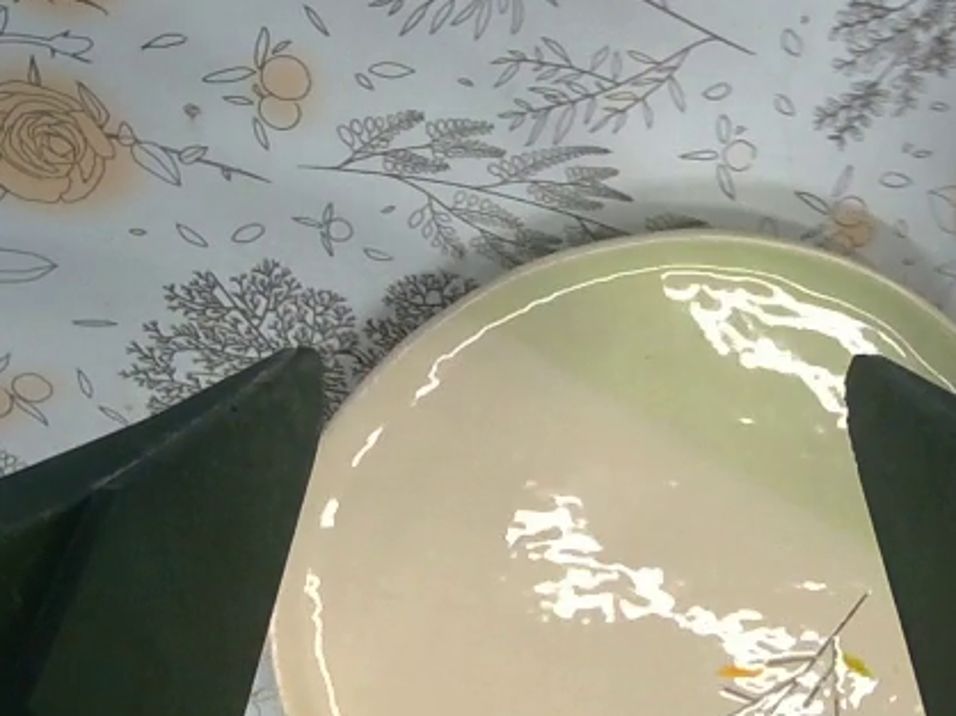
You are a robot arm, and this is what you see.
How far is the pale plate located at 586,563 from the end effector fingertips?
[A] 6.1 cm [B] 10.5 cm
B
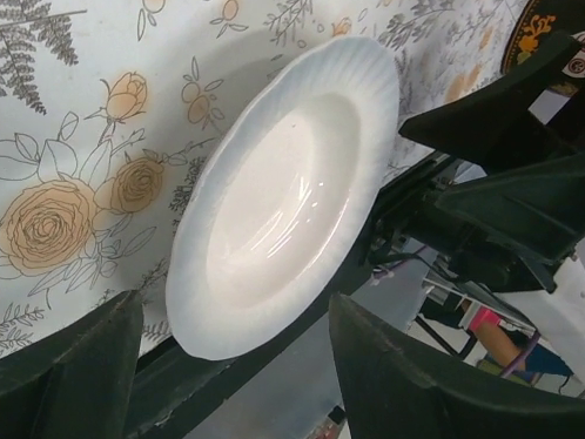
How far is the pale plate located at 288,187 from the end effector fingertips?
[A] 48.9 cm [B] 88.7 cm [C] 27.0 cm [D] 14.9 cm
D
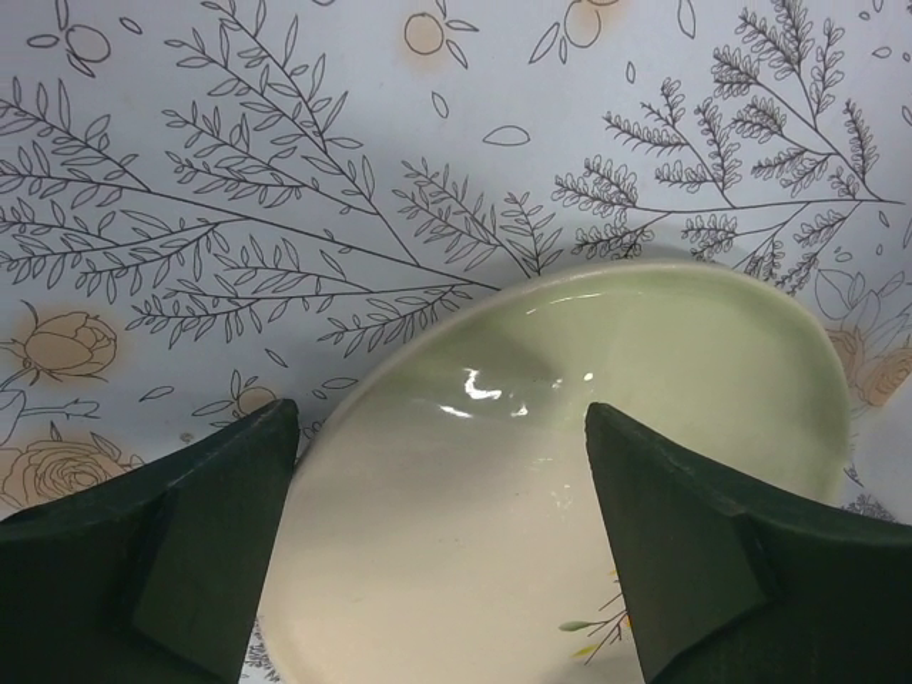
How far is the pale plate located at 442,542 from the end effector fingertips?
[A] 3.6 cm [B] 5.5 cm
B
